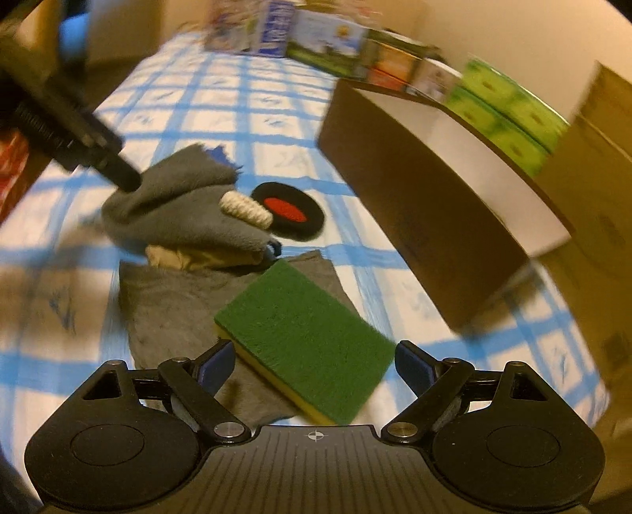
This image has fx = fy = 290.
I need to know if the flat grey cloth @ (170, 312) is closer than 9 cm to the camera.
no
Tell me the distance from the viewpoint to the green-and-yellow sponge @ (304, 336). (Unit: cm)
18.7 cm
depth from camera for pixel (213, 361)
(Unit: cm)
9.9 cm
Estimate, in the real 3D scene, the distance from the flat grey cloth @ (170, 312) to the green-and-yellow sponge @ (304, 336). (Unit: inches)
4.2 in
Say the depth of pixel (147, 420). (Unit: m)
0.054 m
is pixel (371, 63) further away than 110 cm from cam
no
